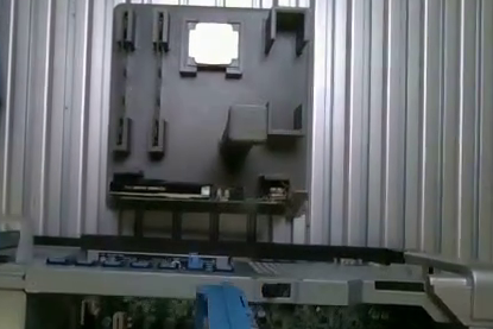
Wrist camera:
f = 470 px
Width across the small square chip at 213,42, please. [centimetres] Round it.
5
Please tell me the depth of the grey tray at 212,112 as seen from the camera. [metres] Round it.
0.48
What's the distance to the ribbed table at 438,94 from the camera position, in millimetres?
498
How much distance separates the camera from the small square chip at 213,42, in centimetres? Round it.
47
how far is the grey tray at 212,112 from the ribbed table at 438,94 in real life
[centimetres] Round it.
25
